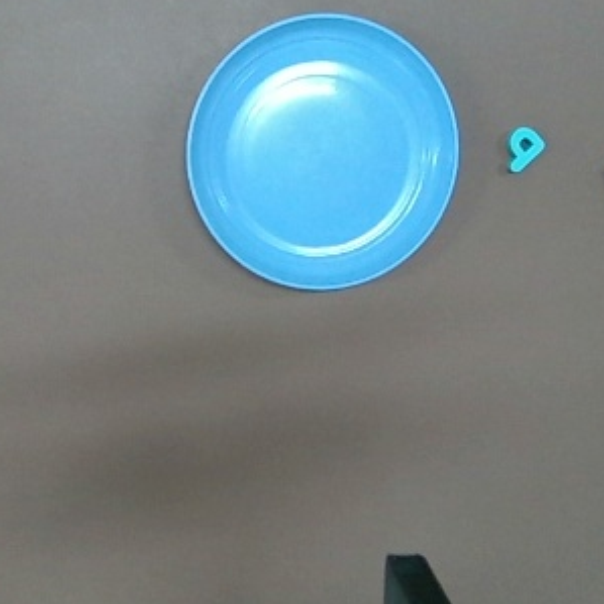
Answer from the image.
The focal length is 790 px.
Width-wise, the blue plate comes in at 19.5 cm.
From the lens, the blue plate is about 57.9 cm away.
